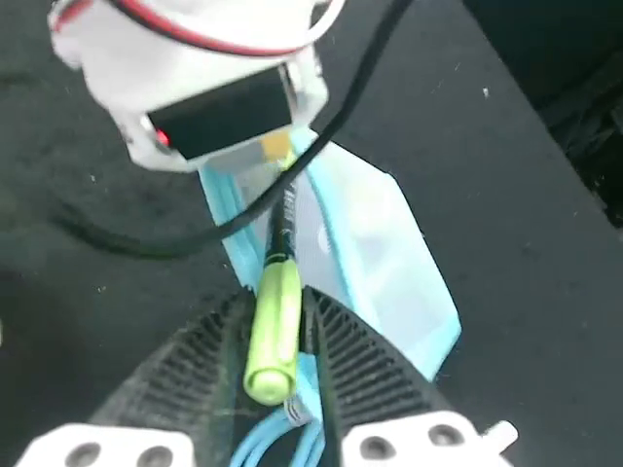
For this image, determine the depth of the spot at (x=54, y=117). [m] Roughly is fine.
0.28m.
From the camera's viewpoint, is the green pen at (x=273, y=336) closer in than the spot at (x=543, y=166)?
Yes.
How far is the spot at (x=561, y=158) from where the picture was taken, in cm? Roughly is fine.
43cm.
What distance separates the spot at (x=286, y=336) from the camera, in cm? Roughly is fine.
11cm.
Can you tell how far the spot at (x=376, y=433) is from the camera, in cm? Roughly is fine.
8cm.
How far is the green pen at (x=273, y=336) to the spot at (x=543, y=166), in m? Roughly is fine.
0.40m.
